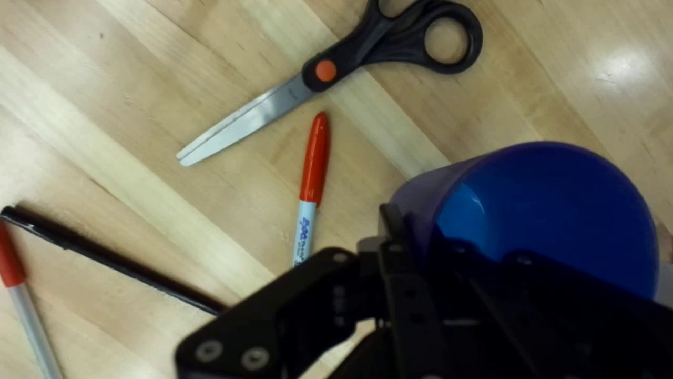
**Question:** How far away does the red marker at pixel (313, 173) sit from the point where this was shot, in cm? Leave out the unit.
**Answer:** 22.6

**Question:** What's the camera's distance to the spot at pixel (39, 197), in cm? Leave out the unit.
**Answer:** 22.5

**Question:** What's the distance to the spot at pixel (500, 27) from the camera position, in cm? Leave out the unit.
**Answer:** 22.2

